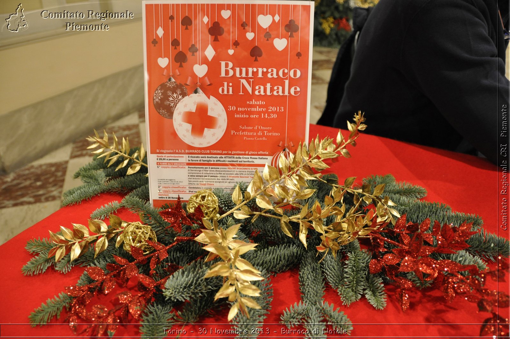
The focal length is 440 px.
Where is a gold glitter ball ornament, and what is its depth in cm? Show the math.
Position in the image: (138, 237)
Edge pixels: (122, 233), (157, 240)
Span in pixels = √((157 - 122)² + (240 - 233)²) = 36 px
Physical span ≈ 4.2 cm
Distance = focal length × physical span / span in pixels = 440 × 4.2 / 36 = 51.3 cm
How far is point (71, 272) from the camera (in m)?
0.543
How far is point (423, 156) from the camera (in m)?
0.810
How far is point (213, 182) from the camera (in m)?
0.625
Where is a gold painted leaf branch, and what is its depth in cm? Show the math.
Position in the image: (117, 152)
Edge pixels: (86, 138), (146, 166)
Span in pixels = √((146 - 86)² + (166 - 138)²) = 66 px
Physical span ≈ 10.8 cm
Distance = focal length × physical span / span in pixels = 440 × 10.8 / 66 = 72.0 cm
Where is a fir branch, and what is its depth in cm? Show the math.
Position in the image: (397, 189)
Edge pixels: (363, 179), (424, 197)
Span in pixels = √((424 - 363)² + (197 - 179)²) = 64 px
Physical span ≈ 9.7 cm
Distance = focal length × physical span / span in pixels = 440 × 9.7 / 64 = 66.7 cm
